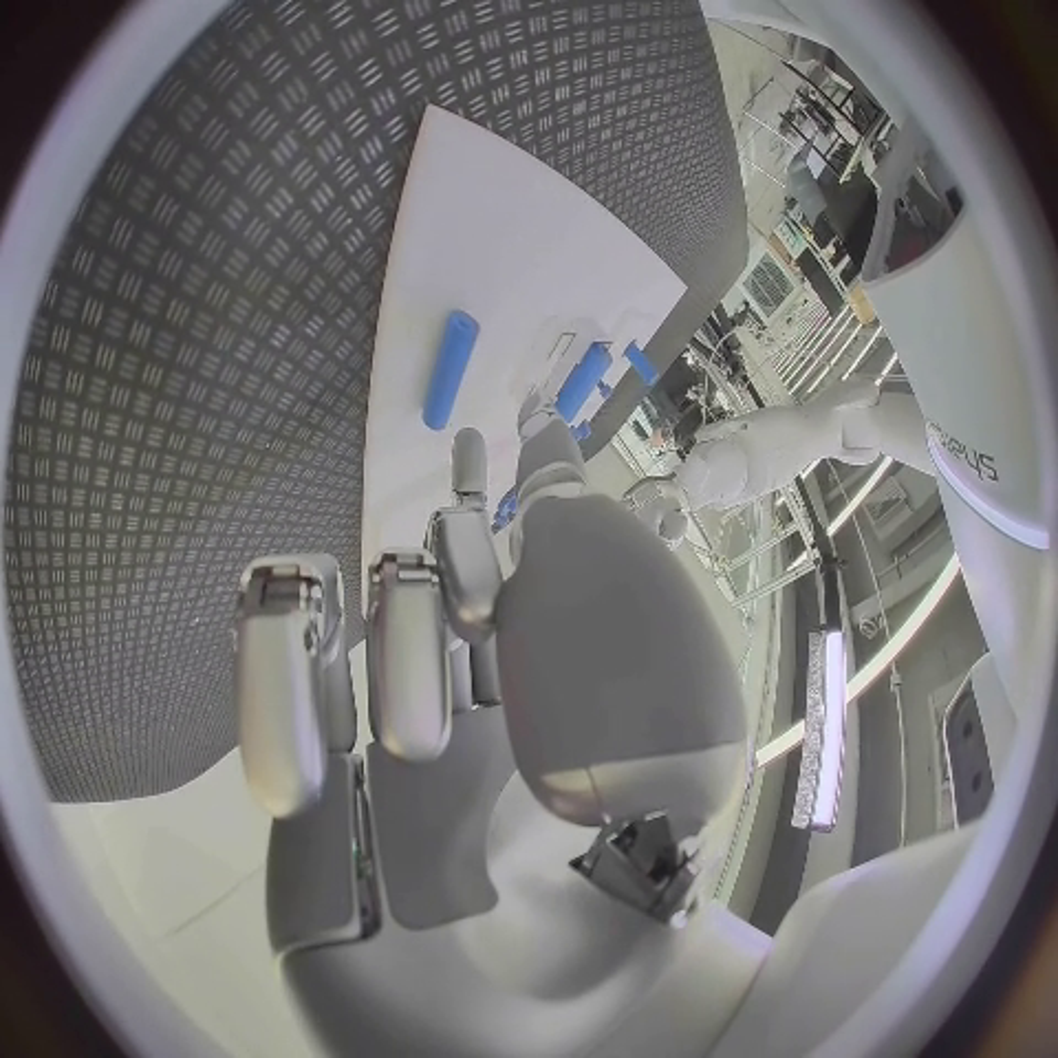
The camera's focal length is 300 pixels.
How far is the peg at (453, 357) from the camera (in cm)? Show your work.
Actual span ≈ 5.0 cm
Edges: (433, 428), (466, 313)
Span in the image = √((466 − 433)² + (428 − 313)²) = 120 px
Distance = focal length × actual span / span in the image = 300 × 5.0 / 120 = 12.5 cm
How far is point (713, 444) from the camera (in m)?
0.405
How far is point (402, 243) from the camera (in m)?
0.080
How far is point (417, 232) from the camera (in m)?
0.080
